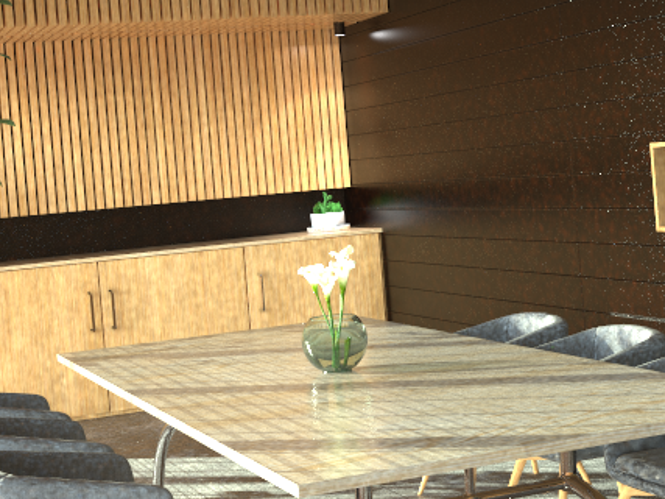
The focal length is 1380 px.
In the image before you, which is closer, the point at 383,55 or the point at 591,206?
the point at 591,206

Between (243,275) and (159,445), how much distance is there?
13.2 ft

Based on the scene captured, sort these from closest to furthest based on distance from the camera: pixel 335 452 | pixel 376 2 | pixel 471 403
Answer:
pixel 335 452 < pixel 471 403 < pixel 376 2

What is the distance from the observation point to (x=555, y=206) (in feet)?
30.0

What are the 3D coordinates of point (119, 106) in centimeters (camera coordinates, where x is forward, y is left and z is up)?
(1164, 180, 121)

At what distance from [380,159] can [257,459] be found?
24.6 feet

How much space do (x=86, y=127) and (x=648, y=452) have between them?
6.85m

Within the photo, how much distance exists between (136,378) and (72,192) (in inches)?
209

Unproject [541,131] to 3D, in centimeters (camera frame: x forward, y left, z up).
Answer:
(921, -140, 79)

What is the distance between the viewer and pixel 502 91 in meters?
9.64

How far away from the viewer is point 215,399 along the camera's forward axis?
18.6ft

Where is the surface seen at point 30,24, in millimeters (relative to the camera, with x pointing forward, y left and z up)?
(10239, 2252, 1678)

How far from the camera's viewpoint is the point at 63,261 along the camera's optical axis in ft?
35.8

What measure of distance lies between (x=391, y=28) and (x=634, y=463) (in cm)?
615

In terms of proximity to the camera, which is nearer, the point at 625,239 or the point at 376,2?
the point at 625,239

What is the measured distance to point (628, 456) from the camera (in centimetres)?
589

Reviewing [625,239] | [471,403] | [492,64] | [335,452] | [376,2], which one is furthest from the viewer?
[376,2]

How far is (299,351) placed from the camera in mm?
6937

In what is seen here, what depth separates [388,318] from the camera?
11944 mm

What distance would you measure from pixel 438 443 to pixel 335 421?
62 cm

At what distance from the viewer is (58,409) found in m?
10.9

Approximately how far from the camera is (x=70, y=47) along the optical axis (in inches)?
452

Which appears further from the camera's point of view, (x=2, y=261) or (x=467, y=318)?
(x=2, y=261)
